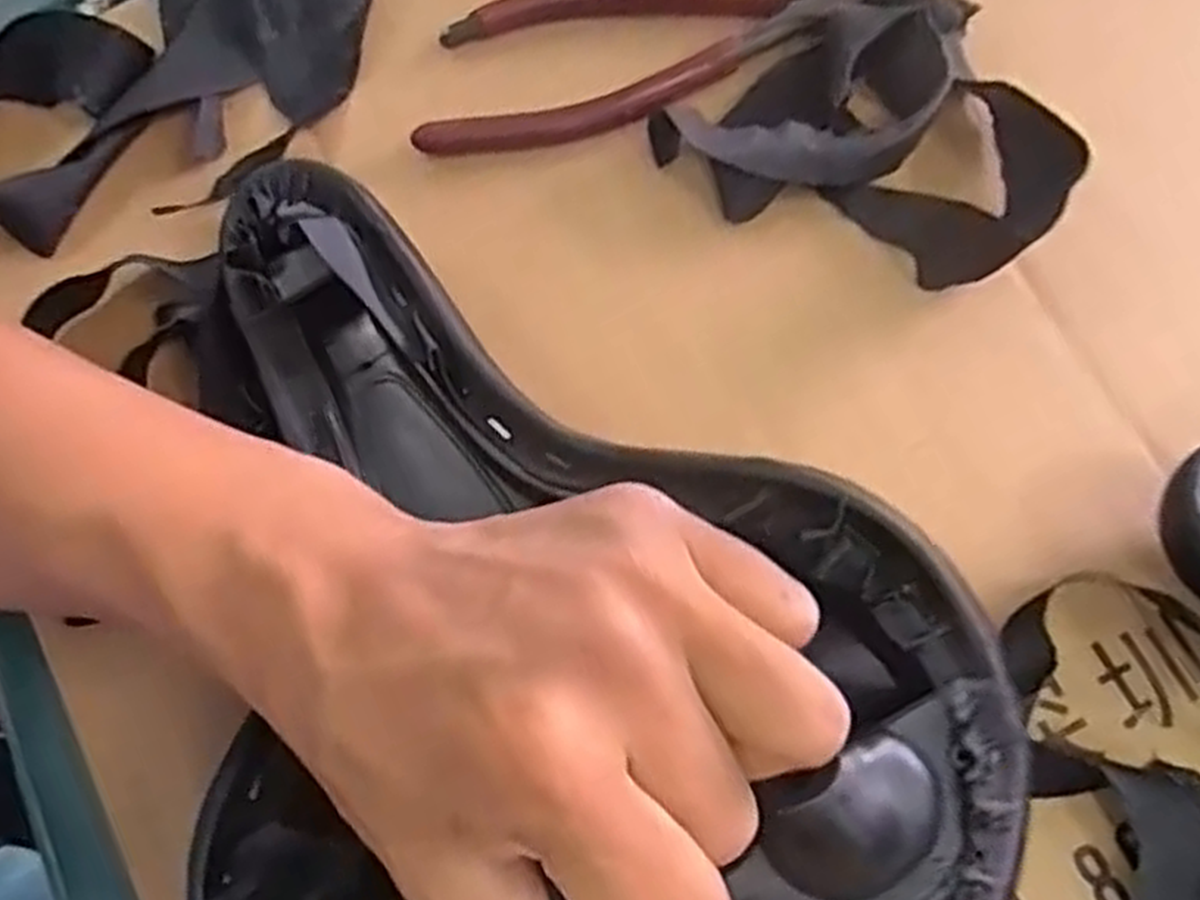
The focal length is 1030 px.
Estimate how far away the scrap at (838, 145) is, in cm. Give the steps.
Edges: (812, 9), (1027, 249)
Actual span ≈ 9.5 cm
Span in pixels = √((1027 − 812)² + (249 − 9)²) = 322 px
Depth = focal length × actual span / span in pixels = 1030 × 9.5 / 322 = 30.4 cm
